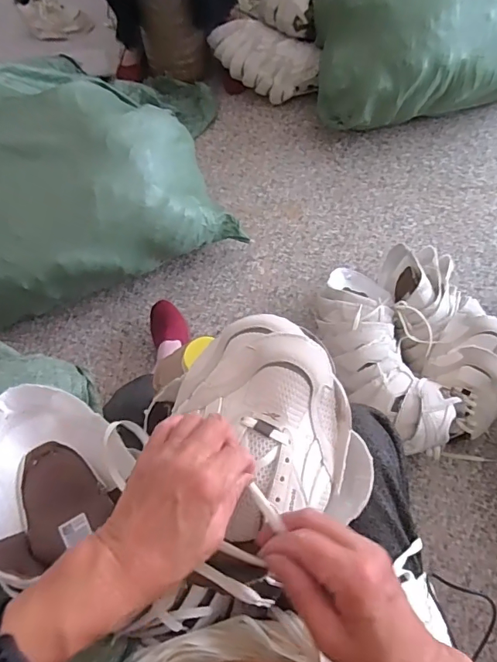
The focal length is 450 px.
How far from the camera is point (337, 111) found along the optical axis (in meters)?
1.132

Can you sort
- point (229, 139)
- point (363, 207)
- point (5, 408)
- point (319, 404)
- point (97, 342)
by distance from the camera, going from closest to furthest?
point (319, 404), point (5, 408), point (97, 342), point (363, 207), point (229, 139)

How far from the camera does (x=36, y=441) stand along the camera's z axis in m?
0.486

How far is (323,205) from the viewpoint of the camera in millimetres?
1187

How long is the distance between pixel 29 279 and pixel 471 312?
85.6cm

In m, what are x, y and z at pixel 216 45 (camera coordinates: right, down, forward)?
(-0.092, -0.821, 1.299)

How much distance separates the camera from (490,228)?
1.126 metres

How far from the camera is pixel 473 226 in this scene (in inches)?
44.60

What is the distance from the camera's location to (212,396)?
0.413 m

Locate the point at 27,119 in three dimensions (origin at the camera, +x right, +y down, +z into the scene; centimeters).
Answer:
(-43.2, -41.4, 88.5)

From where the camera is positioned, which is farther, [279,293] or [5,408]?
[279,293]

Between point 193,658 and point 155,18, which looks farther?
point 155,18

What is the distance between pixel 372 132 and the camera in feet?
4.200

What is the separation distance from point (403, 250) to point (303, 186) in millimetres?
341

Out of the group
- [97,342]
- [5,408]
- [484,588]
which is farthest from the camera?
[97,342]

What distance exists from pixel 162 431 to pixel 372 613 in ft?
0.600

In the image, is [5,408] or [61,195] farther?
[61,195]

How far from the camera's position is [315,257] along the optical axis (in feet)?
3.672

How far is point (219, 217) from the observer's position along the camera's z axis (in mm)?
1028

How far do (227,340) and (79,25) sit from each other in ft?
5.179

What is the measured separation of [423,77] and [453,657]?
114.5 cm

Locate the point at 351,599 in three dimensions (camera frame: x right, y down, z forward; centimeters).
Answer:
(6.3, 16.5, 27.7)

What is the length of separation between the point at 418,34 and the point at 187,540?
1.151 m
